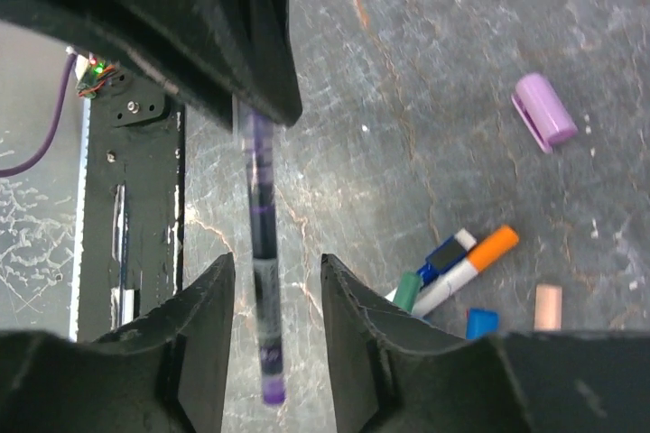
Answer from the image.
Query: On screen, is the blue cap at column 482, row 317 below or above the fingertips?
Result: The blue cap at column 482, row 317 appears below the fingertips in the photo.
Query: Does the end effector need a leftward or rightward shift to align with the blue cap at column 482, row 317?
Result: Should be right.
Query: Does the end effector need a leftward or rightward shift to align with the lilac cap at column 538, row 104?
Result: Should be right.
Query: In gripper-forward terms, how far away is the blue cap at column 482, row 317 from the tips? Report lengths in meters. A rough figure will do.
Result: Close to 0.01 m.
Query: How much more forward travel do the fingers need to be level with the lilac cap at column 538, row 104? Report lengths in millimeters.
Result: 108 mm or so.
